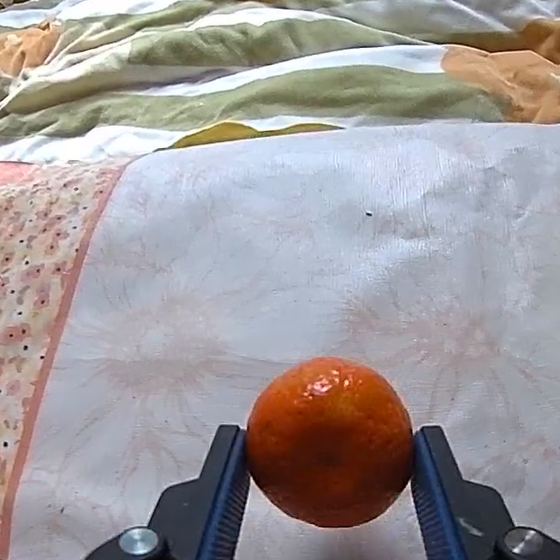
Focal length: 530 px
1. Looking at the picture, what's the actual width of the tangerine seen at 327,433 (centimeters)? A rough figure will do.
4 centimeters
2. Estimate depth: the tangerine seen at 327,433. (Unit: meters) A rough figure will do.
The camera is 0.10 meters from the tangerine seen at 327,433.
